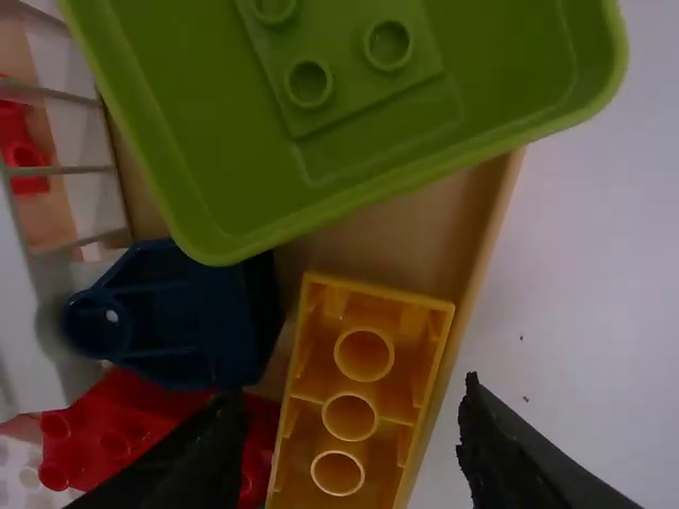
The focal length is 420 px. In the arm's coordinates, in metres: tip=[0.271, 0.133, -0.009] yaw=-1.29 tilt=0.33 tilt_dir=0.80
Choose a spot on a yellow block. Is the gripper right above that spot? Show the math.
Yellow block: pixel (365, 401)
Where the gripper would land: (350, 408)
Gap right in the picture: about 0.003 m
Gap up in the picture: about 0.003 m
Picture right, in the arm's axes = (cos(yaw), sin(yaw)) = (cos(-1.29), sin(-1.29)) = (0.277, -0.961)
Picture up, in the arm's axes = (-sin(yaw), cos(yaw)) = (0.961, 0.277)
Move = gap right * picture right + gap up * picture up = 0.003 * (0.277, -0.961) + 0.003 * (0.961, 0.277) = (0.004, -0.002) m
Target = tip + move = (0.271, 0.133) + (0.004, -0.002) = (0.275, 0.131) m
Distance to move = sqrt(0.004^2 + (-0.002)^2) = 0.004 m
Lined up (within 0.02 m)? 0.004 < 0.02, so yes
